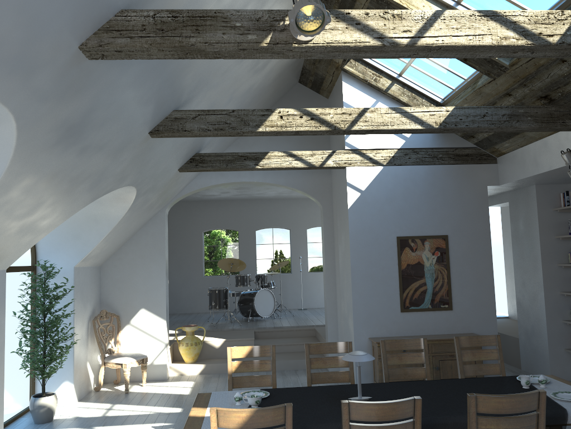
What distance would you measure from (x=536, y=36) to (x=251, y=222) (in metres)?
10.5

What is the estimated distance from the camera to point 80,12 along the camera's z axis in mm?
2672

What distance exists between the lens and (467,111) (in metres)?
5.11

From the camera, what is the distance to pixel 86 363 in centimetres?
705

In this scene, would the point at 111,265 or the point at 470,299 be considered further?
the point at 111,265

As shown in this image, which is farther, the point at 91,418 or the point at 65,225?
the point at 65,225

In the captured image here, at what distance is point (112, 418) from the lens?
593 cm

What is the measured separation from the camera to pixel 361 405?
9.18 ft

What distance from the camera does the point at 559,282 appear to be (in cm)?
704

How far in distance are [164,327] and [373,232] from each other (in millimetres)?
3624

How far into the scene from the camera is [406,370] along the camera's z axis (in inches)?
189

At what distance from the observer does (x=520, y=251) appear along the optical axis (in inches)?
299

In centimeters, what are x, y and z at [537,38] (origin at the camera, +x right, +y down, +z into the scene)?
(158, -110, 310)

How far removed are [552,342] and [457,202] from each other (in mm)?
2357

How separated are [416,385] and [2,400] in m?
3.83

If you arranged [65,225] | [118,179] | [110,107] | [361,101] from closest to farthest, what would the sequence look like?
[110,107]
[118,179]
[65,225]
[361,101]

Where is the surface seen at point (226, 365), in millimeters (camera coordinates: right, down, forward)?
(-965, 2473, 8108)

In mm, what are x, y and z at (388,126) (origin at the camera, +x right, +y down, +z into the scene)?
(1047, -894, 5034)

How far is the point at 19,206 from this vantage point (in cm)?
397

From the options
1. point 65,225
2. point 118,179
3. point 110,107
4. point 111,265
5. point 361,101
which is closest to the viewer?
point 110,107

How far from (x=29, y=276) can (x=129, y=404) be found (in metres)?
2.10

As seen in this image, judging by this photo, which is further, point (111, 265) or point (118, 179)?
point (111, 265)

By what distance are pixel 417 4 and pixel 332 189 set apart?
3.66 meters
